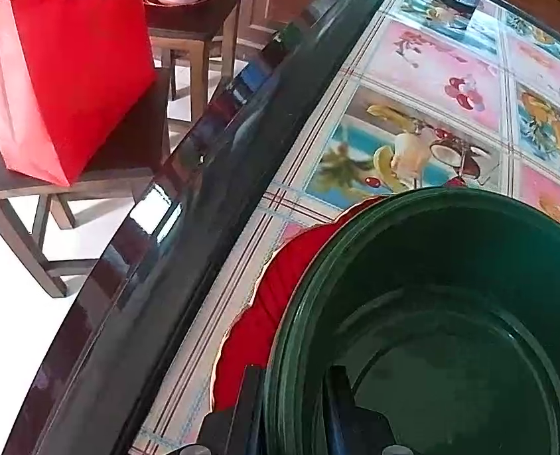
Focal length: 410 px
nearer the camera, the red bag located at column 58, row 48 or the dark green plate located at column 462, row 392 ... The dark green plate
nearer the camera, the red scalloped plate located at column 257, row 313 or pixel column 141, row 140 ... The red scalloped plate located at column 257, row 313
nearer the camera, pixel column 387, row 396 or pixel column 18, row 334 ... Pixel column 387, row 396
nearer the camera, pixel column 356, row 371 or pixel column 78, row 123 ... Pixel column 356, row 371
